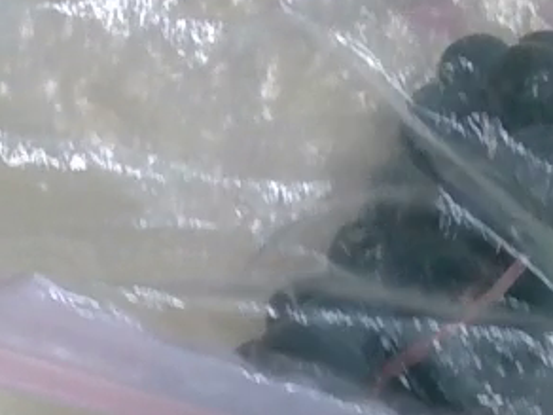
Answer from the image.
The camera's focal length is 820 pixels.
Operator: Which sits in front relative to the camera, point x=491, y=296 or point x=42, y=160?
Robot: point x=491, y=296
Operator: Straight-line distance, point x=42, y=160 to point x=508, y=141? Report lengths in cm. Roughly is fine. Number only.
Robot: 9
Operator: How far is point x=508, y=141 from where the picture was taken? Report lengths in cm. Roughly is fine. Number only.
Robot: 15
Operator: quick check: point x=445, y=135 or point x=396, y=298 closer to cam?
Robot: point x=396, y=298
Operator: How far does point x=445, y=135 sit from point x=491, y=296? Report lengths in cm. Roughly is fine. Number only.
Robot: 3
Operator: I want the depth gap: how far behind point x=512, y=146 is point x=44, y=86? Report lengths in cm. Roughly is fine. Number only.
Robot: 3
